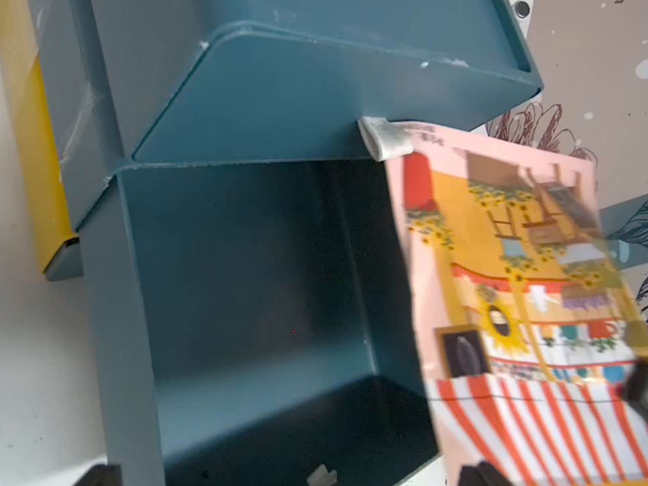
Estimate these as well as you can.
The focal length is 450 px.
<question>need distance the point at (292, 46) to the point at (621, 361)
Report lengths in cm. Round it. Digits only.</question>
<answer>16</answer>
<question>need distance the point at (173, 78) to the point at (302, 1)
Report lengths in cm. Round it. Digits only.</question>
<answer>4</answer>
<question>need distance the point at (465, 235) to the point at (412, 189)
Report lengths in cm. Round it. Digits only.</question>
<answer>3</answer>
